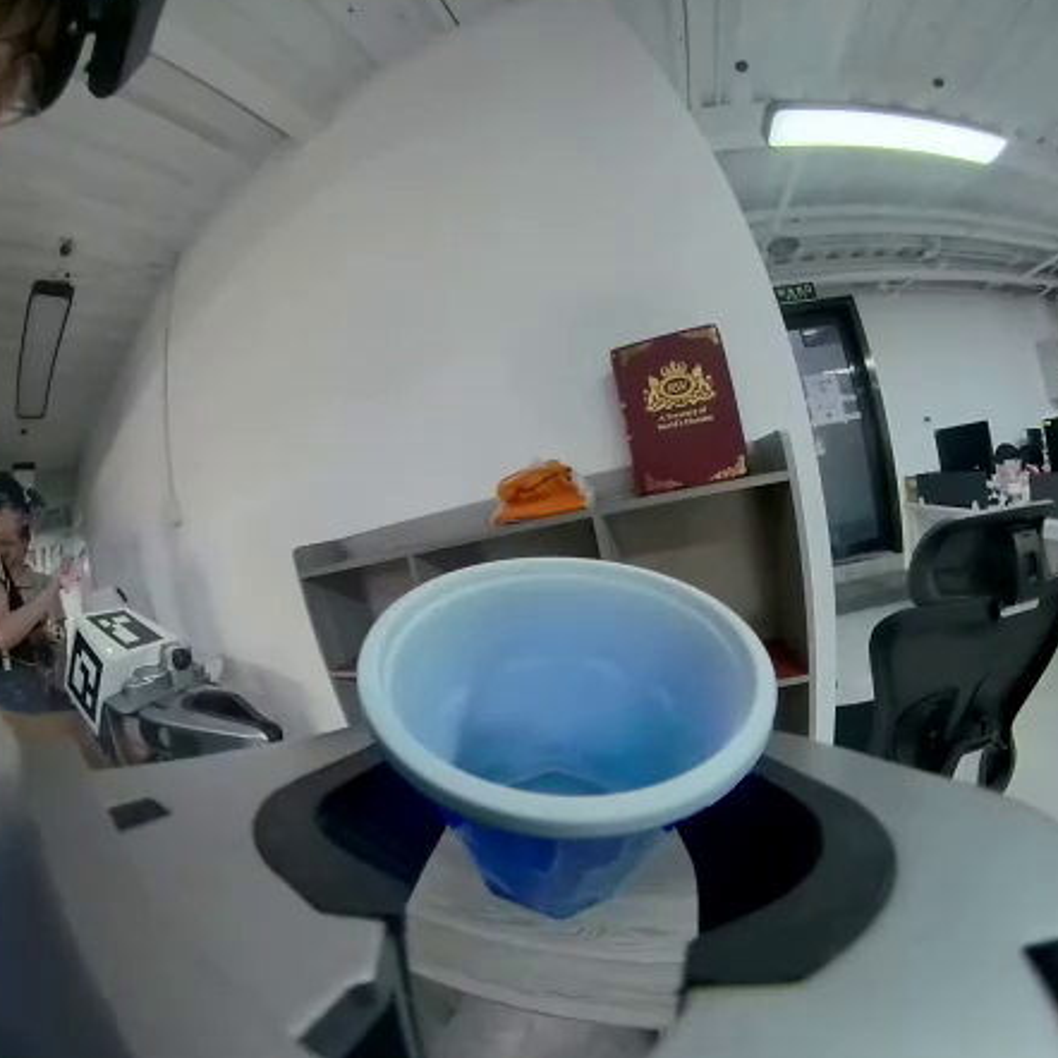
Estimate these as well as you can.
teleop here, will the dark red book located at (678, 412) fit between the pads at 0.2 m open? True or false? True.
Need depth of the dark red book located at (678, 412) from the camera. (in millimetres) 477 mm.
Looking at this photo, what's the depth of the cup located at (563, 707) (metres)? About 0.099 m from the camera.
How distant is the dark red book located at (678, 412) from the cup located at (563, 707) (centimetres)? ~47.0 cm
